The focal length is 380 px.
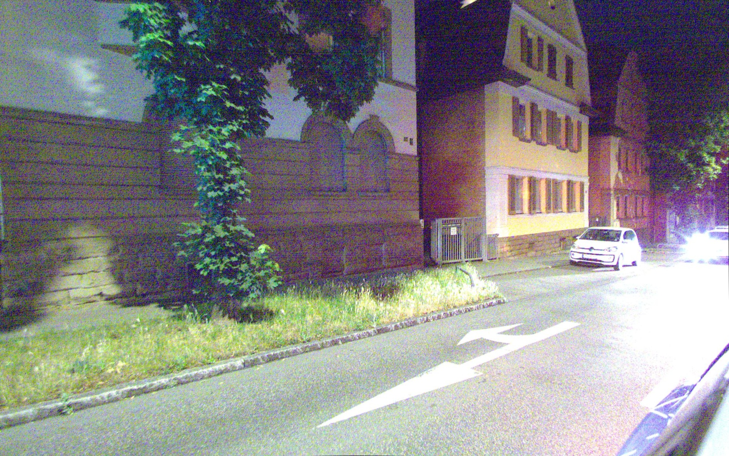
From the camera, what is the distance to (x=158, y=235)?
687 cm

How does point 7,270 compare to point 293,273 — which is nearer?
point 7,270

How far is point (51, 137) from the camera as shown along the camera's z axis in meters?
5.86

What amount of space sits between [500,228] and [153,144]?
481 inches

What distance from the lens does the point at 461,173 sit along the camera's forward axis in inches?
628

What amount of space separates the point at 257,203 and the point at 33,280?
3.84 m

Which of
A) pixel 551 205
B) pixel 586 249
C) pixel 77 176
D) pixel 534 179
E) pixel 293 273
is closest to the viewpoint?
pixel 77 176

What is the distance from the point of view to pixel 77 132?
6.08 metres

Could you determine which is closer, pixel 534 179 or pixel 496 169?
pixel 496 169

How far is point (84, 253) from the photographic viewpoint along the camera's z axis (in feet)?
20.0

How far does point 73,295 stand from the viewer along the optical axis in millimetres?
6045

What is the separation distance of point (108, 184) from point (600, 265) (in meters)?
15.3

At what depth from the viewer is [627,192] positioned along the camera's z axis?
24794 millimetres

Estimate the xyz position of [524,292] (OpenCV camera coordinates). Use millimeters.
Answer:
(3753, 1498, 8591)

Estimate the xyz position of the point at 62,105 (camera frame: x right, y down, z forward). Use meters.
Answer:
(-4.73, -1.82, 6.00)

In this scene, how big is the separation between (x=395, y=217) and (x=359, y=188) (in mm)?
1433

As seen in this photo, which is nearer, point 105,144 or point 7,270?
point 7,270

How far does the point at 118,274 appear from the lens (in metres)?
6.42

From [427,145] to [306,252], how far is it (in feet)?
33.9

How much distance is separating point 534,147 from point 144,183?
15028 millimetres

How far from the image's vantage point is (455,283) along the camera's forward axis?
713 cm

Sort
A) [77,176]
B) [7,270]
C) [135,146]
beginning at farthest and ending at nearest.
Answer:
[135,146] → [77,176] → [7,270]

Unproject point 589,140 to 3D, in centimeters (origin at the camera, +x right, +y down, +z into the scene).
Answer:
(1461, -510, 2395)
